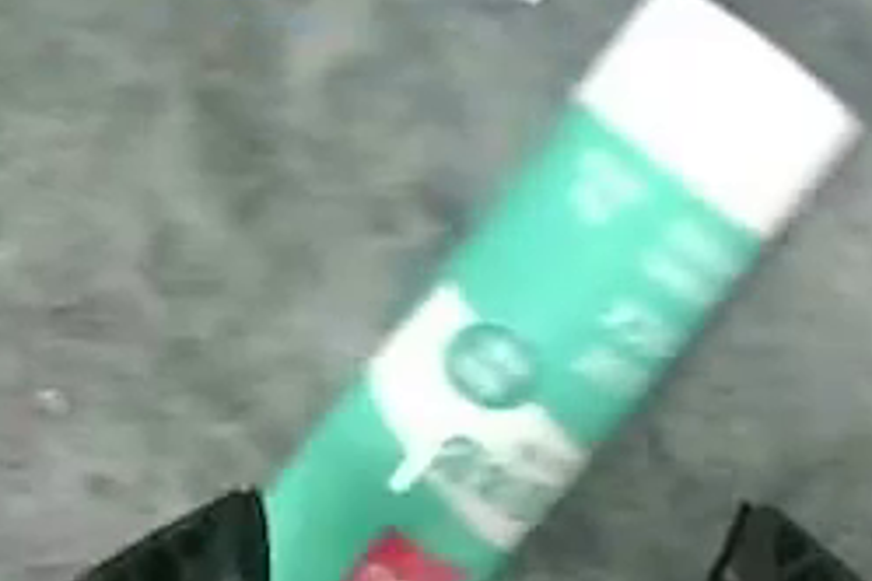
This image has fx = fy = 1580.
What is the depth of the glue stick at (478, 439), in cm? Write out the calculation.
Physical span ≈ 2.0 cm
Opposite edges: (375, 355), (554, 501)
Span in the image = √((554 − 375)² + (501 − 355)²) = 231 px
Distance from the camera = focal length × physical span ÷ span in the image = 1580 × 2.0 ÷ 231 = 13.7 cm
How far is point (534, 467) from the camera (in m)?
0.133
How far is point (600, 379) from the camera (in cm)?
13.1
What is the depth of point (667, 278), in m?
0.129
